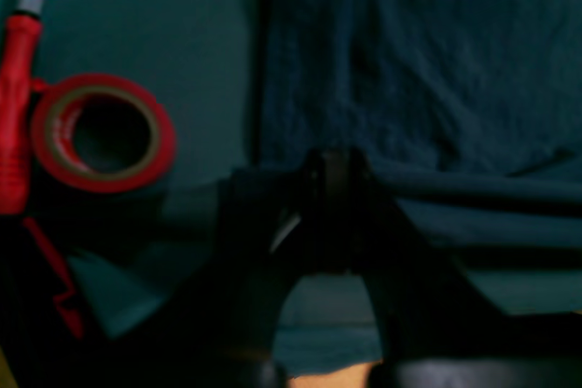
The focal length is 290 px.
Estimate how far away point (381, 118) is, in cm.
16.3
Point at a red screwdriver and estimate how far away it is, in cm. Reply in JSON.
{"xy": [6, 141], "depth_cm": 10.9}
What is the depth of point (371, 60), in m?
0.16
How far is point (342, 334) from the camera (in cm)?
16.4
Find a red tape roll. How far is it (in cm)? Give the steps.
Pixel: (85, 88)
Edge pixels: (103, 74), (103, 192)
Apparent size = 192 - 74 = 118 px
Actual size ≈ 4.9 cm
Depth = focal length * actual size / apparent size = 290 * 4.9 / 118 = 12.0 cm
